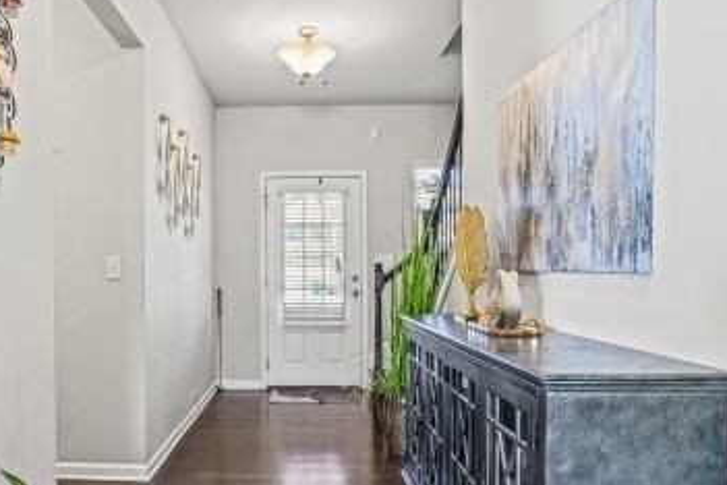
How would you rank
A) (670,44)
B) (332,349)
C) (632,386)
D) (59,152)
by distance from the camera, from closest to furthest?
(632,386), (670,44), (59,152), (332,349)

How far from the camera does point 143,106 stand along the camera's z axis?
3228 mm

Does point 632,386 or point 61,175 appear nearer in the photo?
point 632,386

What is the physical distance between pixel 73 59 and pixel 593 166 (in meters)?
2.72

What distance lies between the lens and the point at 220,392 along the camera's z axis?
5.41m

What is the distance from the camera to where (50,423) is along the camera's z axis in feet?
6.29

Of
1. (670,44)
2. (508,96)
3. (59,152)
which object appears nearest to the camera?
(670,44)

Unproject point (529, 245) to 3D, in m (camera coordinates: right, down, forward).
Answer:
(0.64, 0.02, 2.46)

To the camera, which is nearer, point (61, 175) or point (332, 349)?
point (61, 175)

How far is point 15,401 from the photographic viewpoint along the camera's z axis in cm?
166

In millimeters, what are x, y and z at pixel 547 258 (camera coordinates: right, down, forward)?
(658, 64, 2292)

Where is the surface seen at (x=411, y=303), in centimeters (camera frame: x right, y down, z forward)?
(27, 37, 365)

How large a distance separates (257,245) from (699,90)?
4.59 m

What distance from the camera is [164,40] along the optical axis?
3.69 metres

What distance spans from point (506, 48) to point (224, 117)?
11.7 ft

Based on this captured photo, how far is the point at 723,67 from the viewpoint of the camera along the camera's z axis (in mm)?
1441

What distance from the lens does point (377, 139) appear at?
19.3 ft

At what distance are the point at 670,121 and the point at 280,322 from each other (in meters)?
4.51

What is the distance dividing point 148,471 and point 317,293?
2875 mm

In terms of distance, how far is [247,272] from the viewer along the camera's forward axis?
573cm

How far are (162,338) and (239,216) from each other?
233 centimetres

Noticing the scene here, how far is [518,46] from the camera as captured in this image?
8.81 ft

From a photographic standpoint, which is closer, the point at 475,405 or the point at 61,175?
the point at 475,405
